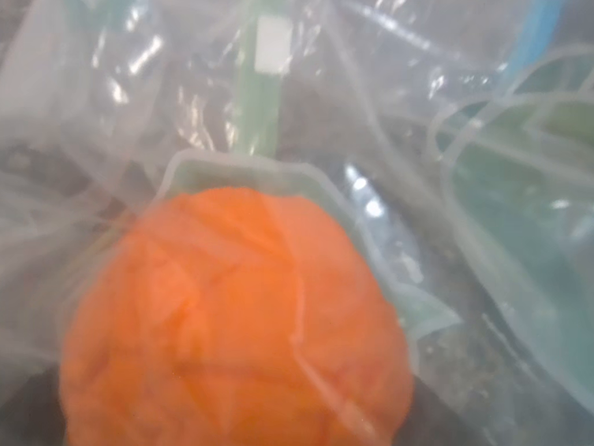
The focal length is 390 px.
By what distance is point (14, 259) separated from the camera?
11.7 centimetres

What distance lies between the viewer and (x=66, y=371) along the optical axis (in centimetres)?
7.8

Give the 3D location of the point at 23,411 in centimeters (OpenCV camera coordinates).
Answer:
(-5.8, 3.8, 7.8)

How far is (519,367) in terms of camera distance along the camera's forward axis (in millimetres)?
143

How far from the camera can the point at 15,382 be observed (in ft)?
0.340

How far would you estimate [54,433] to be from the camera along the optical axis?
0.277 ft

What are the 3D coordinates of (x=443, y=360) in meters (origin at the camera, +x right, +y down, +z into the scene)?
(0.043, 0.039, 0.138)

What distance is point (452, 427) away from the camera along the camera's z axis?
130 millimetres

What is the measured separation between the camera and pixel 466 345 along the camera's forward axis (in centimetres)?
14.1

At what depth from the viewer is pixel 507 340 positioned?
0.145 m

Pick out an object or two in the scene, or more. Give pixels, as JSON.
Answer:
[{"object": "orange", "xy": [231, 357]}]
